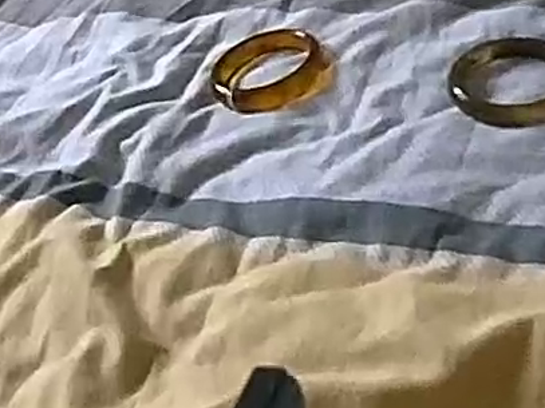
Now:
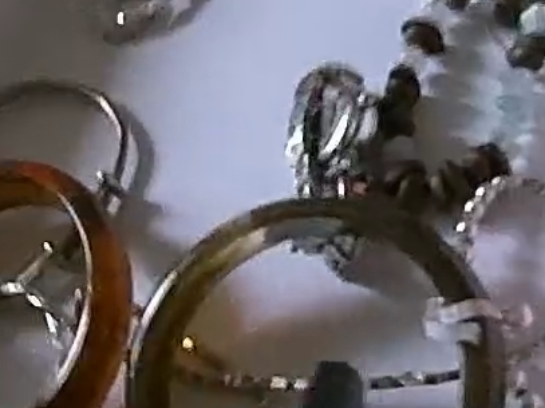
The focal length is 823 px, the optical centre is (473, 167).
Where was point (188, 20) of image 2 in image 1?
out of view
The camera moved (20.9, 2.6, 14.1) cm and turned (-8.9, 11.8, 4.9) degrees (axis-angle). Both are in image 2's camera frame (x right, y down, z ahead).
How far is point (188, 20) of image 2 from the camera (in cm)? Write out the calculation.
Match in image 1: out of view, so can't triangulate
Depth by eye ≈ 22.6 cm
